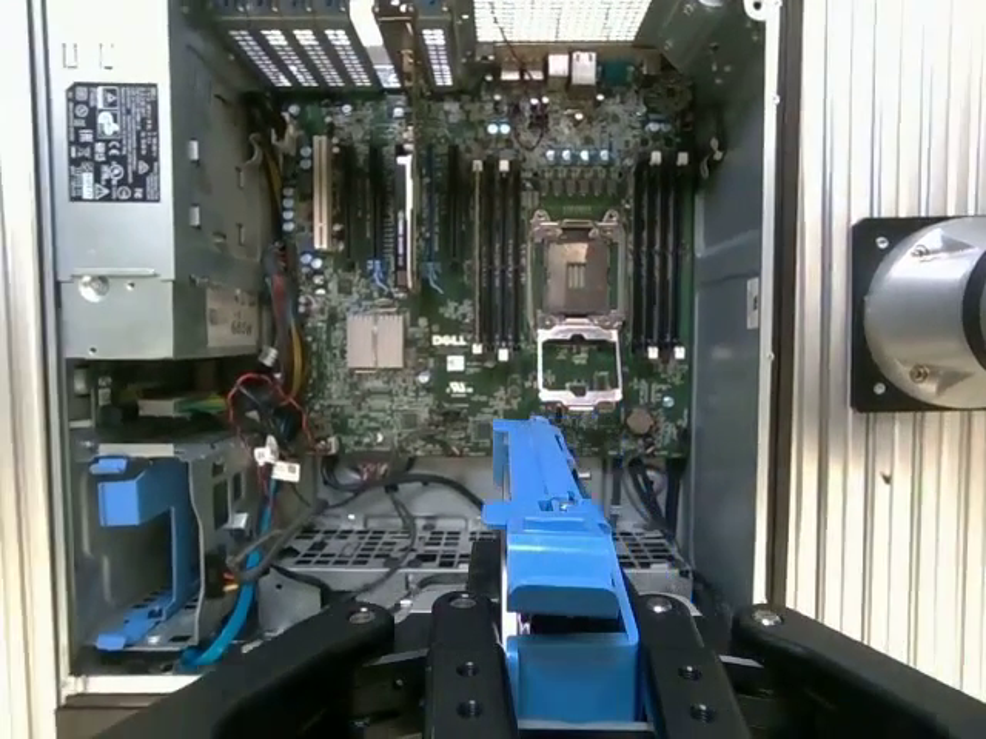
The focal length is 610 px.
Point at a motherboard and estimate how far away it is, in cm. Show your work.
Position in the image: (490, 239)
Edges: (299, 264), (690, 264)
Size in the image = 690 - 299 = 391 px
Actual size ≈ 30.7 cm
Depth = focal length * actual size / size in the image = 610 * 30.7 / 391 = 47.9 cm
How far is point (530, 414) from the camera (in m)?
0.48
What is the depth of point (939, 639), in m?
0.52
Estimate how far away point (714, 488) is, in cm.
42.6
